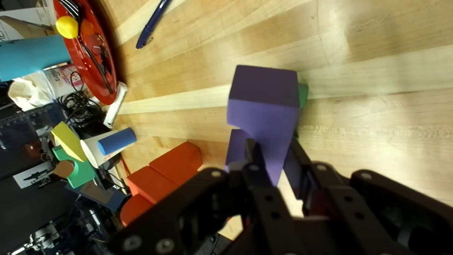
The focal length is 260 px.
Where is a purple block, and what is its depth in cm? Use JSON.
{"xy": [263, 101], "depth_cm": 14.9}
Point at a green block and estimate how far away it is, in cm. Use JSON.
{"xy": [82, 175], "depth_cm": 82.4}
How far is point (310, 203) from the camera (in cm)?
12.6
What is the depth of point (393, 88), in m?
0.184
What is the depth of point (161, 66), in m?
0.389
